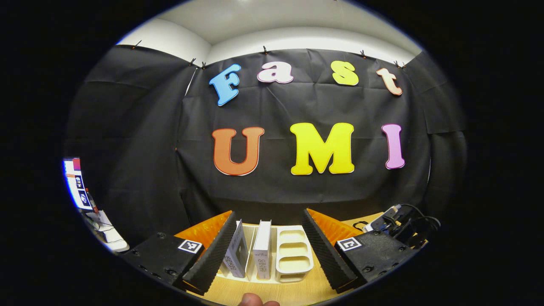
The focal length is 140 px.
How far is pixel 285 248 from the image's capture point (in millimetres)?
279

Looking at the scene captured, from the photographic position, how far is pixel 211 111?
0.685 metres

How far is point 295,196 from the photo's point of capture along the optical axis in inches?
24.39

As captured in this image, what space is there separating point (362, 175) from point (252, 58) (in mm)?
1073

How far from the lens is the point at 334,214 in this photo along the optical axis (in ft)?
1.989

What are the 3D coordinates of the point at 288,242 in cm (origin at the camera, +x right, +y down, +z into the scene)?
(4.8, 28.0, 30.2)

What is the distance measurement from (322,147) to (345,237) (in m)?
0.575

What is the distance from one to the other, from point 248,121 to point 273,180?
1.174 feet

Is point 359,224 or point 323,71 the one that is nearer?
point 359,224

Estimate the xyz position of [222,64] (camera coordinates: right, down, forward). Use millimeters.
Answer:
(-349, -739, 716)

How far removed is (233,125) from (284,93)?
327mm

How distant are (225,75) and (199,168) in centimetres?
67.4

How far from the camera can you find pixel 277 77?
65.4cm

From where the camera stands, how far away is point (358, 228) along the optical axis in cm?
49.5

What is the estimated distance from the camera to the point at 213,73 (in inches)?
28.08

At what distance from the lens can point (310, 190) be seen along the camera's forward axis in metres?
0.612

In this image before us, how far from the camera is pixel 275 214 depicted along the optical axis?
0.638 metres

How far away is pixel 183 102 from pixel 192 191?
0.634 metres

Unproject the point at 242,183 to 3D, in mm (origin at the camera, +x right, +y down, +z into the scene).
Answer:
(-146, 162, 645)
